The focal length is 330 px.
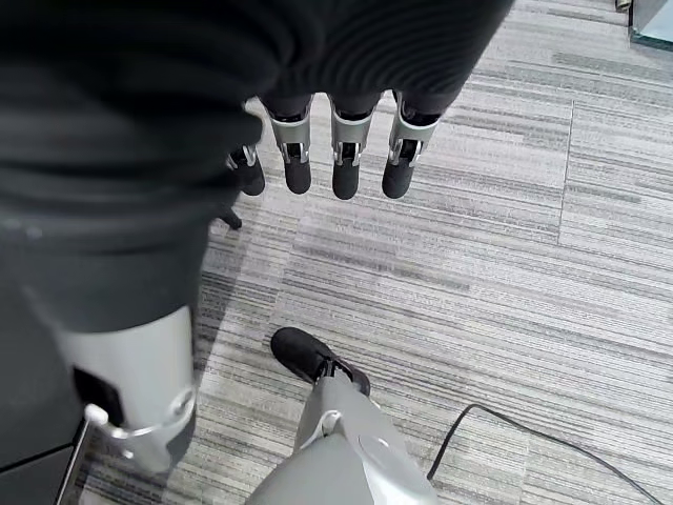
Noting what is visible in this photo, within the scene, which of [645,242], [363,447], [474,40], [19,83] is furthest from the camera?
[645,242]

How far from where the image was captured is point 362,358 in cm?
56.4

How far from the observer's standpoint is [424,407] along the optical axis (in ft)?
1.77

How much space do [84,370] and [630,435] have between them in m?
0.72

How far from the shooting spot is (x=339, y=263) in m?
0.61

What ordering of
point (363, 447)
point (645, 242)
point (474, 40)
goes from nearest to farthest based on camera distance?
point (474, 40) < point (363, 447) < point (645, 242)

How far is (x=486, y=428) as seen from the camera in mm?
528

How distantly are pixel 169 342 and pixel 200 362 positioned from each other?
22.33 inches

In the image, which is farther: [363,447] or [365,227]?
[365,227]

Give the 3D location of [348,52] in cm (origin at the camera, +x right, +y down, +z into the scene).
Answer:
(0.6, -4.4, 6.7)

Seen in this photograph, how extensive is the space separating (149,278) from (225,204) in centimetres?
2.2

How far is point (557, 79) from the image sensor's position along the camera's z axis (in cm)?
65.1

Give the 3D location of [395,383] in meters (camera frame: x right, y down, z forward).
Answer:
(0.124, 0.190, 0.551)

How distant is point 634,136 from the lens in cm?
61.0

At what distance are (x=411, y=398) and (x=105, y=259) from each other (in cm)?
56.1

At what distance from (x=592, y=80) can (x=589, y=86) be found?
1.6 centimetres

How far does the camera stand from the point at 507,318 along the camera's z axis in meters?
0.56

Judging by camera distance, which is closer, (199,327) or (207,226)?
(207,226)

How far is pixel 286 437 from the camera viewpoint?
543 mm

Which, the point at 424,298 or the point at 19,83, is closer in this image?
the point at 19,83

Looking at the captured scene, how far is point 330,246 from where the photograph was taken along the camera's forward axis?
24.43 inches

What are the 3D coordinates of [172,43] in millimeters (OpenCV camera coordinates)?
(-22, -34, 50)

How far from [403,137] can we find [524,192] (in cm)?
59.8
